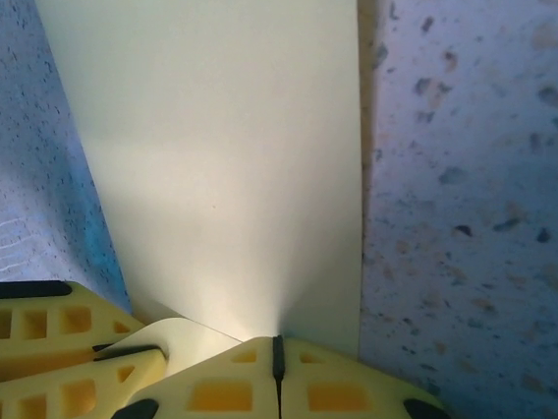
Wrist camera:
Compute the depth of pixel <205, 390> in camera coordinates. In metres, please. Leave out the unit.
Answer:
0.068
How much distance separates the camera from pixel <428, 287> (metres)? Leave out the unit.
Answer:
0.063
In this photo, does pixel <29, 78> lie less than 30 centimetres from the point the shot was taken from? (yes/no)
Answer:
Yes
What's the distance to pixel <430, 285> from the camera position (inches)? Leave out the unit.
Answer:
2.5
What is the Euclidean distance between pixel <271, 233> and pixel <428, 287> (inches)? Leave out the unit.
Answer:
1.3
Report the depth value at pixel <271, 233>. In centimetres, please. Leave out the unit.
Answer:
8.2
